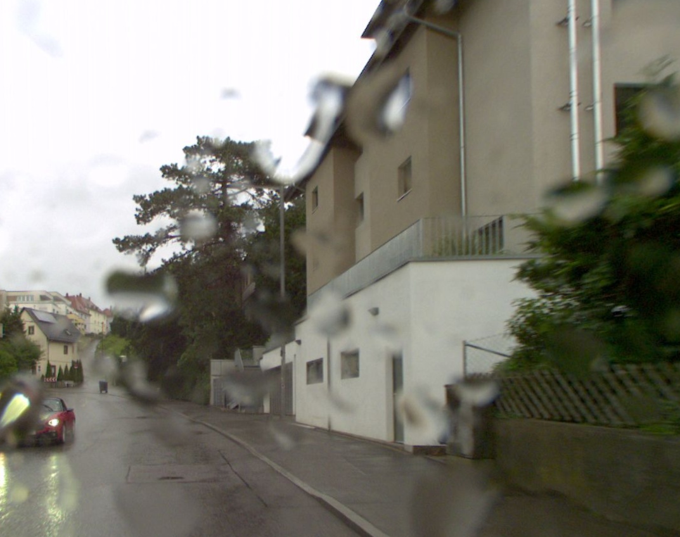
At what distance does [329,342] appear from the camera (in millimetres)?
17867

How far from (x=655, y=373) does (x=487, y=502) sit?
2.50 m

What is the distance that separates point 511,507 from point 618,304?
7.59 ft

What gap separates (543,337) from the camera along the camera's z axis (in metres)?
8.45

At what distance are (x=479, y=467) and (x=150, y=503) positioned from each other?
429 cm

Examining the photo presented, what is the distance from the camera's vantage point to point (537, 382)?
26.1 ft

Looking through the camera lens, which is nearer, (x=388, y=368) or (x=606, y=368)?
(x=606, y=368)

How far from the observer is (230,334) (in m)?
39.1

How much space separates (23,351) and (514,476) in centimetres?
5137

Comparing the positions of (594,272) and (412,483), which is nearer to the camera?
(594,272)

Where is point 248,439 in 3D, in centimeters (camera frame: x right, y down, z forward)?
(-227, 414, 1478)

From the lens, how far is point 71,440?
14.9 metres

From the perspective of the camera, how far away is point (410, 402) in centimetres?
1271

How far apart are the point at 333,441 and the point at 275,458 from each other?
3166 mm

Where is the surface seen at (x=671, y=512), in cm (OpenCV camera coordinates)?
(269, 207, 579)

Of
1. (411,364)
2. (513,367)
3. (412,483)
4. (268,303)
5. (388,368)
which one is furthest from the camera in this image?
(268,303)

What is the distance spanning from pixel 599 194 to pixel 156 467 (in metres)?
7.77

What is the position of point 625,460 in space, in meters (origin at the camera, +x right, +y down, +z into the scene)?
(2.55, 1.81, 6.37)

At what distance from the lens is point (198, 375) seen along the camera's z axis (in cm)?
4072

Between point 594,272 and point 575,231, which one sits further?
point 575,231

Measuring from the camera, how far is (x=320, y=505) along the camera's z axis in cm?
728

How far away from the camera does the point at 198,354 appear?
126 ft

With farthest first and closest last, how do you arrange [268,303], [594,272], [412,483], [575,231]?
[268,303] > [412,483] > [575,231] > [594,272]
